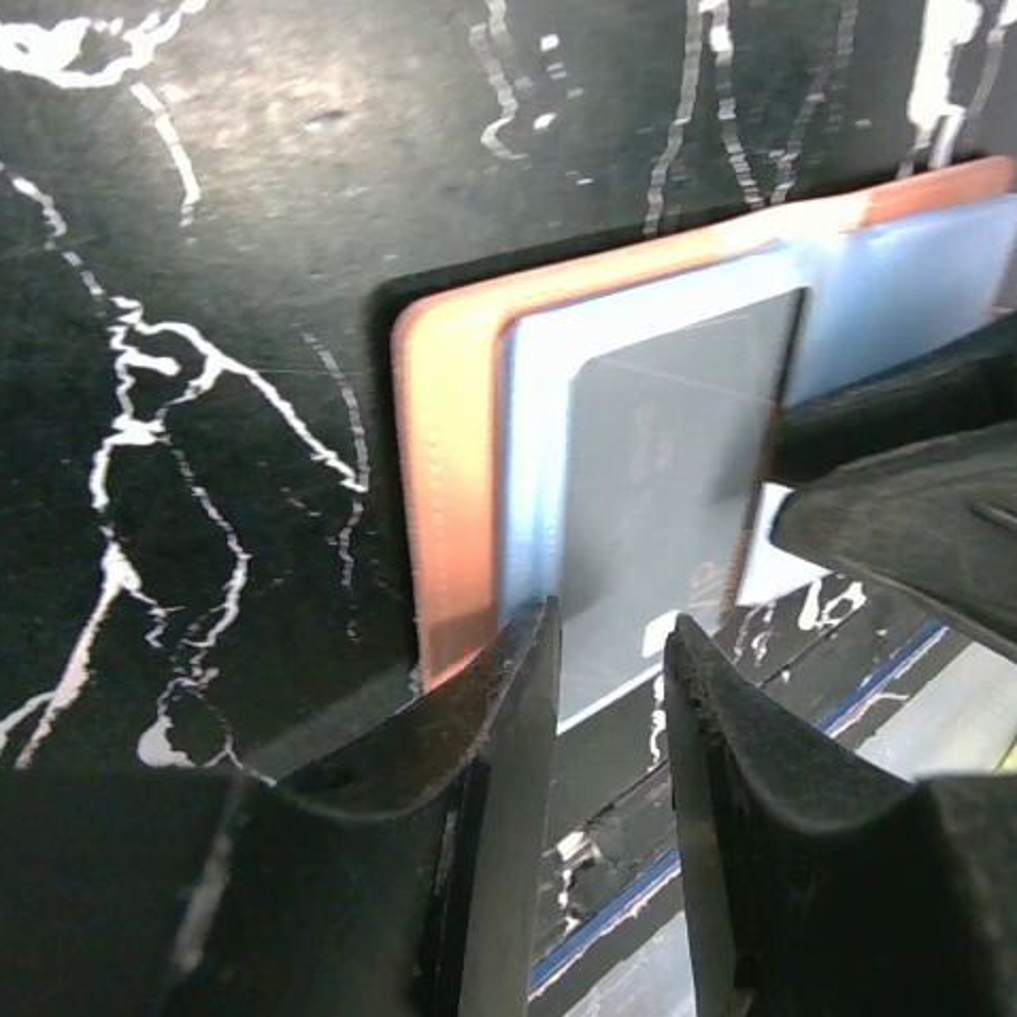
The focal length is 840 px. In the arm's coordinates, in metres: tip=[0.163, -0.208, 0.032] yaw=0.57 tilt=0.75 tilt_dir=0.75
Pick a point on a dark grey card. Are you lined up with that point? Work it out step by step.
Dark grey card: at (673, 409)
Going straight down, the gripper lands at: (580, 598)
Error right in the image ≈ 0.022 m
Error up in the image ≈ 0.032 m
Image right, in the arm's axes = (cos(yaw), sin(yaw)) = (cos(0.57), sin(0.57)) = (0.842, 0.540)
Image up, in the arm's axes = (-sin(yaw), cos(yaw)) = (-0.540, 0.842)
Move = error right × image right + error up × image up = 0.022 × (0.842, 0.540) + 0.032 × (-0.540, 0.842) = (0.001, 0.039) m
Target = tip + move = (0.163, -0.208) + (0.001, 0.039) = (0.164, -0.169) m
Length of the move = √(0.001² + 0.039²) = 0.039 m
Lined up (within 0.02 m)? 0.039 ≥ 0.02, so no
